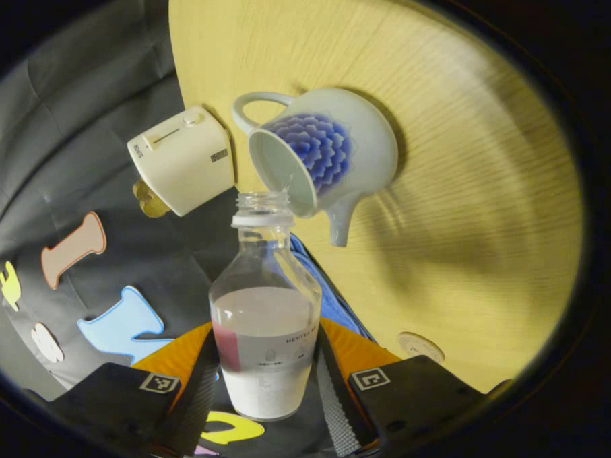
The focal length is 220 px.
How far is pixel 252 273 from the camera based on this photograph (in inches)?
3.82

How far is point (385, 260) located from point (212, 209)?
43.1cm

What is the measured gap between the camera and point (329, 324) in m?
0.13

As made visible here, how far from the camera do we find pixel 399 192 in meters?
0.16

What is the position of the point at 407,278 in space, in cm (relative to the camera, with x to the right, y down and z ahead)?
(11.6, 6.0, 21.7)

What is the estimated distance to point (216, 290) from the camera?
0.322 ft

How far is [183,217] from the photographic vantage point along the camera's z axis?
468 mm

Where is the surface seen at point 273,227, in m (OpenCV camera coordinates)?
(-0.015, -0.001, 0.100)

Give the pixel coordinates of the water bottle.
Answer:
(265, 320)

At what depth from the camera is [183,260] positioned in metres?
0.45

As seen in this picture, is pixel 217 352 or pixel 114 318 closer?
pixel 217 352

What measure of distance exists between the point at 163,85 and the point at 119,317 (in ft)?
2.32

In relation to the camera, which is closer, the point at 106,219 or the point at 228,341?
the point at 228,341

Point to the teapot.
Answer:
(322, 151)

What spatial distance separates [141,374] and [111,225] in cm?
56.0

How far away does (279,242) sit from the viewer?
0.340 ft

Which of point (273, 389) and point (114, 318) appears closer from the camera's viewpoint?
point (273, 389)

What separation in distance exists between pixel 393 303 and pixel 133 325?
589 millimetres

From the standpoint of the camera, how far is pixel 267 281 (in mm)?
95
